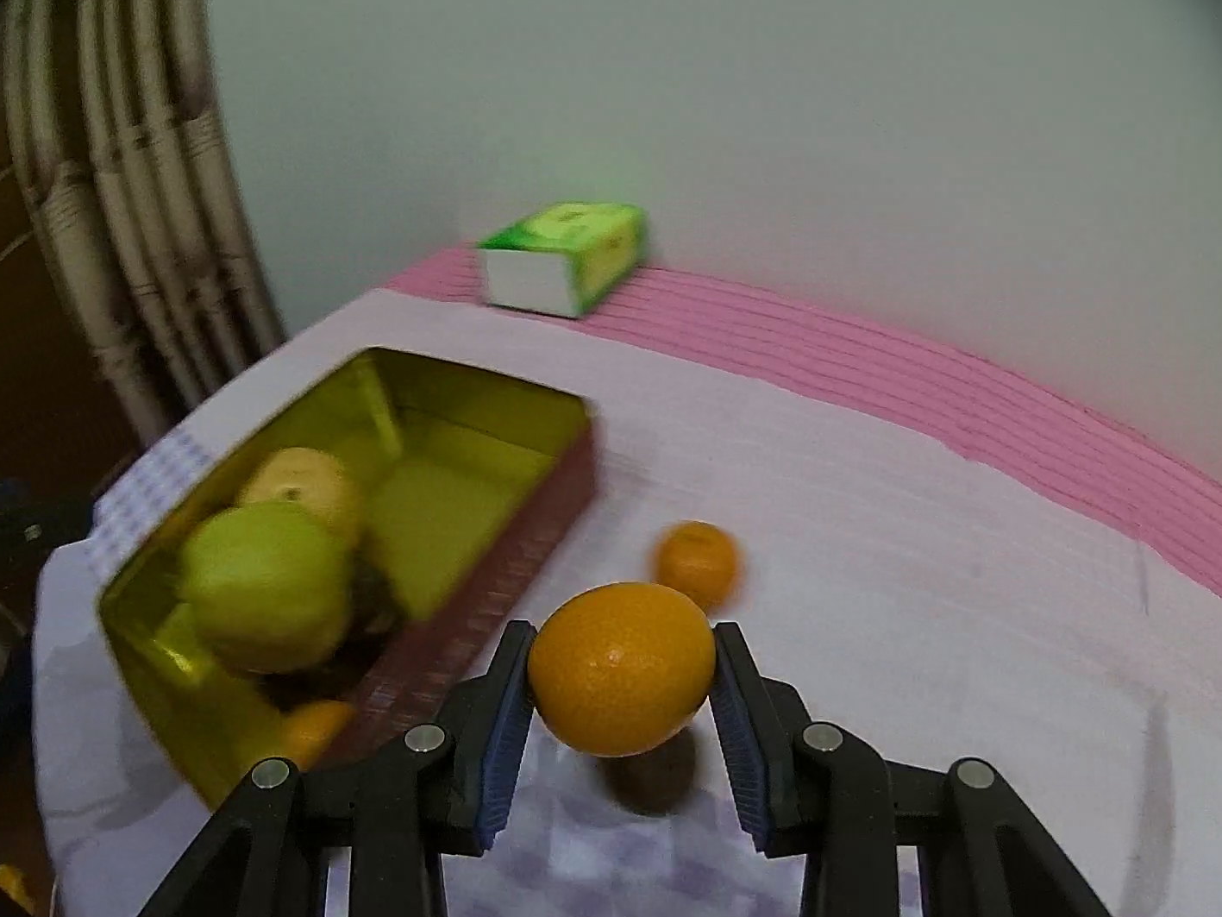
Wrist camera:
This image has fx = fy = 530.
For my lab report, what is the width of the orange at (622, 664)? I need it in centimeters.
Maybe 3.7 cm.
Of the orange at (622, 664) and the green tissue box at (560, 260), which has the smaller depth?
Closer: the orange
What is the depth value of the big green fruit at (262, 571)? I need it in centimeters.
About 14.9 cm from the camera.
